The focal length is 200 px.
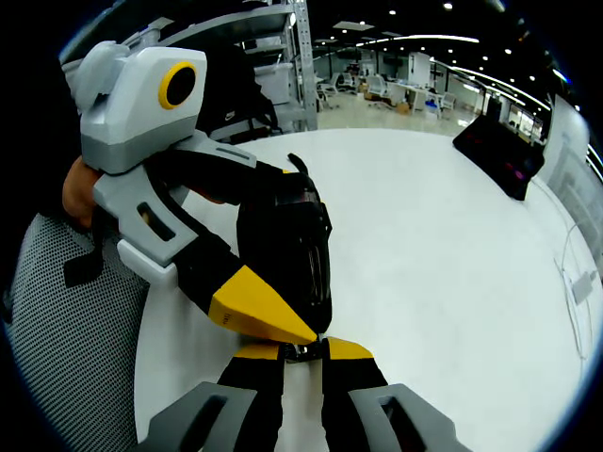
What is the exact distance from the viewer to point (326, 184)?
0.251 m

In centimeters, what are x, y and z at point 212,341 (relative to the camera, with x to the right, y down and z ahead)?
(-7.1, 8.0, 13.0)

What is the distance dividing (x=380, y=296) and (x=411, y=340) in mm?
45

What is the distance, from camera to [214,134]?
33.96 inches

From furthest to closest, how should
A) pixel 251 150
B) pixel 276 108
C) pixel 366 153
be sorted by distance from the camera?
pixel 276 108 → pixel 251 150 → pixel 366 153

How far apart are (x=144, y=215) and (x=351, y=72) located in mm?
5257

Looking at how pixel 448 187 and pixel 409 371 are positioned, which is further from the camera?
pixel 448 187

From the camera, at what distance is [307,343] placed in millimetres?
90

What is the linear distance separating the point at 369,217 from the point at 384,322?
11.3cm

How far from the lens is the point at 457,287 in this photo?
0.457 feet

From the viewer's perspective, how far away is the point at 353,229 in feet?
0.642

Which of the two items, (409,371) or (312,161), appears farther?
(312,161)

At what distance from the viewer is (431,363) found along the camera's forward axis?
0.338ft

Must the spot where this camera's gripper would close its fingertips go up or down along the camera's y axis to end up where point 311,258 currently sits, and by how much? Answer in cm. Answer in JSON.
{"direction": "up", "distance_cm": 5.2}

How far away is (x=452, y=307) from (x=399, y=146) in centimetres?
32.5

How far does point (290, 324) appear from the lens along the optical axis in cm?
8.6

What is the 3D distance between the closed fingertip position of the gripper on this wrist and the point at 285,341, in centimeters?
4.1

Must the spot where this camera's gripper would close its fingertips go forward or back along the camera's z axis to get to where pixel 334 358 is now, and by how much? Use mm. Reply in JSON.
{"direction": "back", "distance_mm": 45}

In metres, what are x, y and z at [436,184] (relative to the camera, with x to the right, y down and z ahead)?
(0.201, -0.084, 0.244)

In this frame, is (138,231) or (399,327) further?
(399,327)

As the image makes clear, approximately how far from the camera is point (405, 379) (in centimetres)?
10.0

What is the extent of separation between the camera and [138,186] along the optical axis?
0.076 m

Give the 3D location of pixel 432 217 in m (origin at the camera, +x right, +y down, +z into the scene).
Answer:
(0.153, -0.027, 0.199)

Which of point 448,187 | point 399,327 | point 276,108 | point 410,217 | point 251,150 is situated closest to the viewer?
point 399,327

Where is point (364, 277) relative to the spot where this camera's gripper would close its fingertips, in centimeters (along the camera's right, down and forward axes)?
(4.7, -3.0, 3.4)

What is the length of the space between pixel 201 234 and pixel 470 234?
0.265 m

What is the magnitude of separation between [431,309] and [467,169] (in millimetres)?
332
